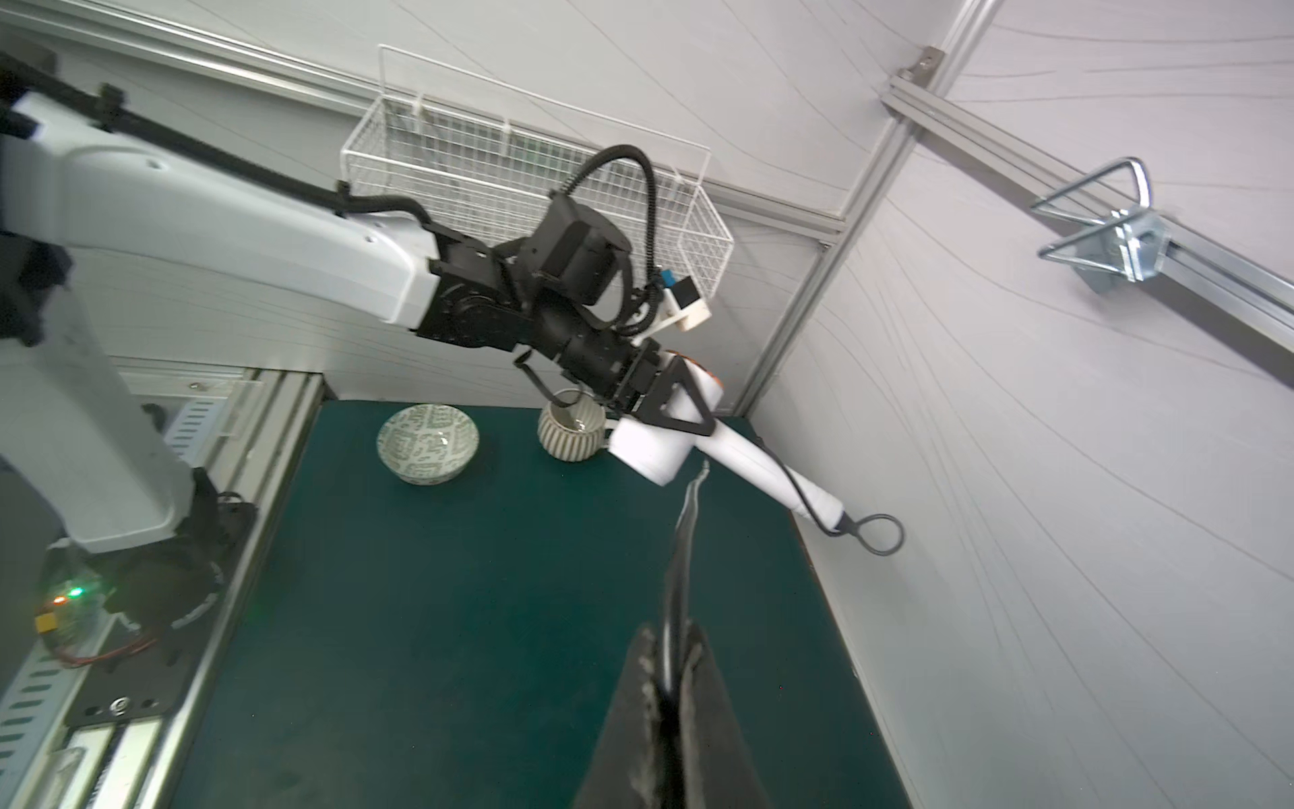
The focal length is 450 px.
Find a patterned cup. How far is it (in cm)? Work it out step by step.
Pixel: (573, 428)
Edge pixels: (546, 406), (599, 448)
Size in pixels = √((599 - 546)² + (448 - 406)²) = 68 px
Physical size ≈ 10.5 cm
Distance = focal length × physical size / size in pixels = 450 × 10.5 / 68 = 69.5 cm
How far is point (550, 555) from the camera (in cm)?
63.0
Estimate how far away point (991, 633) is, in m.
0.51
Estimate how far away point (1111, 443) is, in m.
0.42
